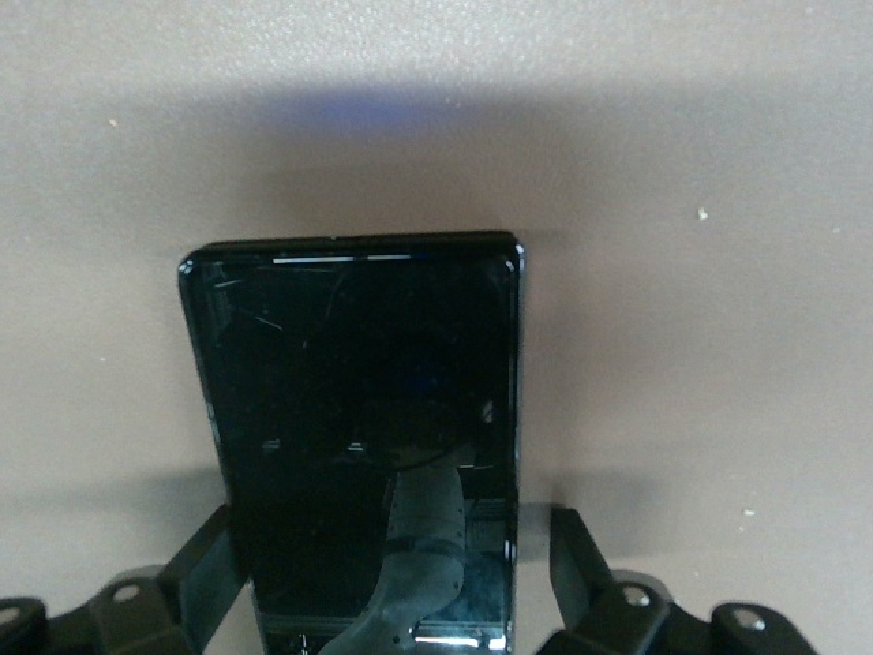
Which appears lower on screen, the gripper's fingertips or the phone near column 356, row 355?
the gripper's fingertips
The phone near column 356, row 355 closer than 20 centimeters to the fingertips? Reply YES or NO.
YES
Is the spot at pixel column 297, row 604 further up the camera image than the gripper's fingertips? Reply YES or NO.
NO
